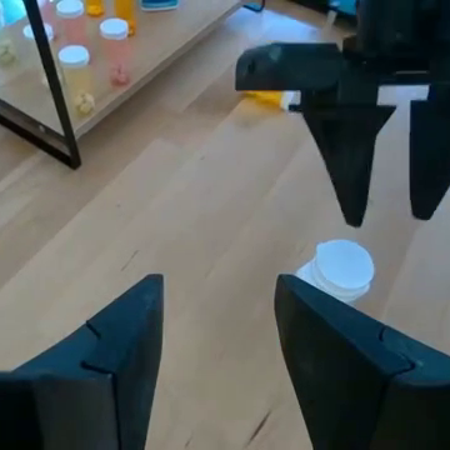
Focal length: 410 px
1. Can you tell how far the white cap located at x=74, y=55 is from the camera?
a. 368 millimetres
b. 173 millimetres
a. 368 millimetres
2. Please give the horizontal and the vertical move that line up the jaws with the white cap located at x=74, y=55.
a. 107 millimetres right and 78 millimetres up
b. 107 millimetres right and 78 millimetres down
c. 107 millimetres left and 78 millimetres down
d. 107 millimetres left and 78 millimetres up
d. 107 millimetres left and 78 millimetres up
